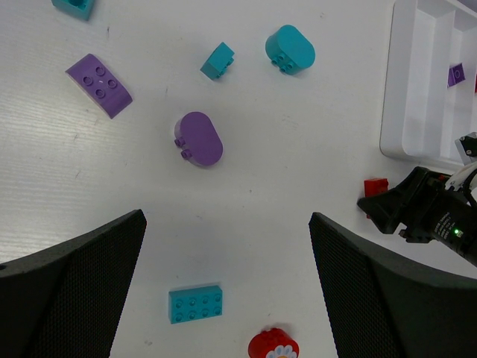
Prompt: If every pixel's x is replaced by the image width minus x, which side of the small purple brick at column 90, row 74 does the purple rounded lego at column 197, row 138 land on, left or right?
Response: left

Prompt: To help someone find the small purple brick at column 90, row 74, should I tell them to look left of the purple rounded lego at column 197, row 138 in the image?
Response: yes

